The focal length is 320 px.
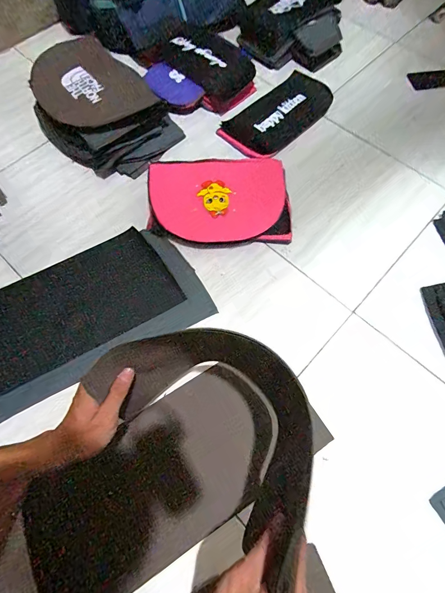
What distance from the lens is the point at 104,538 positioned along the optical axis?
0.488 meters

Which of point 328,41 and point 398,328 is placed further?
point 328,41

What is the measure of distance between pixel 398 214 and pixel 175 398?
614 mm

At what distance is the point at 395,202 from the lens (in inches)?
28.81

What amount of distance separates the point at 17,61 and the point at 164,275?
828mm

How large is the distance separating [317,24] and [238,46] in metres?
0.237

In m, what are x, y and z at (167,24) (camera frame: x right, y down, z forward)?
(-0.166, -0.814, 0.973)

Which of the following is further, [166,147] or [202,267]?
[166,147]

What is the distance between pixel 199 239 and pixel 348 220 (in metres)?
0.333

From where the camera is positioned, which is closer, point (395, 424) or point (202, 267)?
point (395, 424)

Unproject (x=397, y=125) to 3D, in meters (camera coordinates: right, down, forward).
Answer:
(0.457, -0.447, 0.849)

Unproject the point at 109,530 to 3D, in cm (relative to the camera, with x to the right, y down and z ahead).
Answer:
(-17.1, 35.6, 49.4)

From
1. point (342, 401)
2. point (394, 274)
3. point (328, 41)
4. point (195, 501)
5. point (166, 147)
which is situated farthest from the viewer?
point (328, 41)

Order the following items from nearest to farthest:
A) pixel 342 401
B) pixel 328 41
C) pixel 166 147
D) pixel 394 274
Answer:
pixel 342 401
pixel 394 274
pixel 166 147
pixel 328 41

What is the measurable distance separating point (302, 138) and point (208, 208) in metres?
0.339

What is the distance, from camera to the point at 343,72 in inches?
36.96

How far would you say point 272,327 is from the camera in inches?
24.20

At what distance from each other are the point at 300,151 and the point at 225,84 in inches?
10.93

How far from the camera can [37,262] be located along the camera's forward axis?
680 mm

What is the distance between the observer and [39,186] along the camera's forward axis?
30.03 inches

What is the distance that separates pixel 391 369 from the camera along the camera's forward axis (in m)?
0.591

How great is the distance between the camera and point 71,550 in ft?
1.559

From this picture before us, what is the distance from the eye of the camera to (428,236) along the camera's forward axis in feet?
2.302
